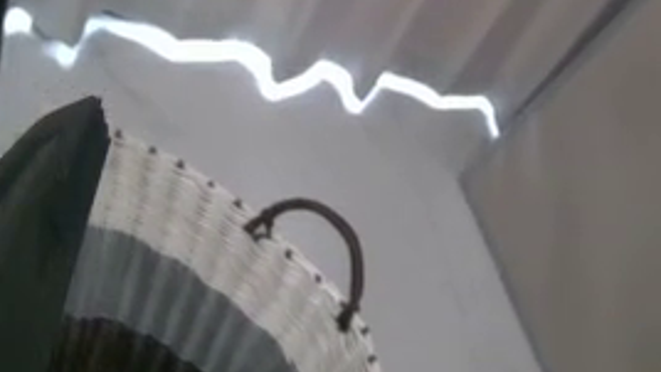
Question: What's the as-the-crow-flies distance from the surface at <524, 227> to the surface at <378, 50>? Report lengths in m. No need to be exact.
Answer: approx. 0.49 m

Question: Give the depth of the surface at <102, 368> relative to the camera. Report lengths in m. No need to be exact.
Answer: approx. 1.04 m

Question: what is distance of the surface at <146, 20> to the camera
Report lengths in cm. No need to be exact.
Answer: approx. 157 cm

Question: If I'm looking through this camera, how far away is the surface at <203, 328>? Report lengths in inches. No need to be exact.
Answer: approx. 39 in

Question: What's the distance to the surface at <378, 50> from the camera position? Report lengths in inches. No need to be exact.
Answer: approx. 68 in

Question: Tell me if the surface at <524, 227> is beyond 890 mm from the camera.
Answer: yes

